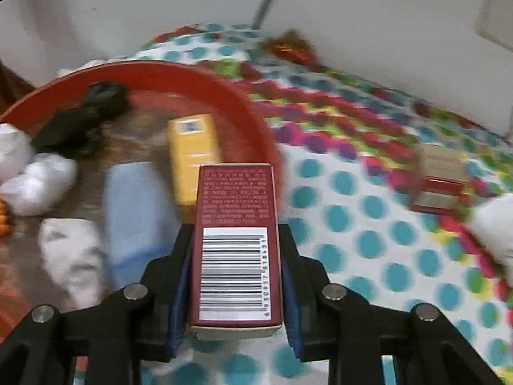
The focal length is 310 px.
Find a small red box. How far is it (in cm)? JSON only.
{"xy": [234, 264], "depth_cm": 9.3}
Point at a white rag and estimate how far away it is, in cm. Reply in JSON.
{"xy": [70, 243], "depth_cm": 18.9}
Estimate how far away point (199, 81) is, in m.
0.333
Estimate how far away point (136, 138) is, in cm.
31.1
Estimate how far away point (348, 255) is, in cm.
21.5
